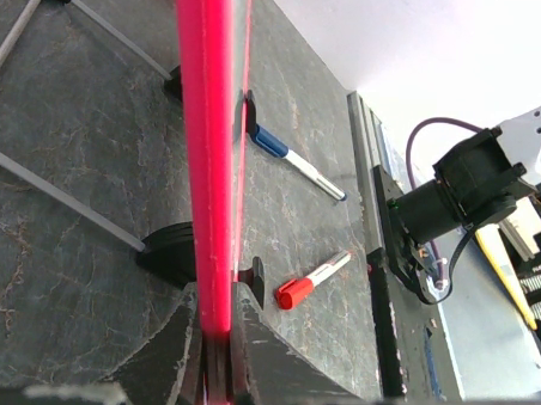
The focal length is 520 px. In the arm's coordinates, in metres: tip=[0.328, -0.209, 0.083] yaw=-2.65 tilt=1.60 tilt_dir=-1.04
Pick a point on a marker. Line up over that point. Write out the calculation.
Marker: pixel (263, 139)
Going straight down, the gripper lands at: (69, 383)
Gap right in the picture ≈ 0.125 m
Gap up in the picture ≈ 0.256 m
Picture right, in the arm's axes = (cos(yaw), sin(yaw)) = (cos(-2.65), sin(-2.65)) = (-0.882, -0.472)
Picture up, in the arm's axes = (-sin(yaw), cos(yaw)) = (0.472, -0.882)
Move = gap right × picture right + gap up × picture up = 0.125 × (-0.882, -0.472) + 0.256 × (0.472, -0.882) = (0.011, -0.285) m
Goal = tip + move = (0.328, -0.209) + (0.011, -0.285) = (0.339, -0.494) m
Length of the move = √(0.011² + (-0.285)²) = 0.285 m
Lined up already (within 0.02 m)? 0.285 ≥ 0.02, so no
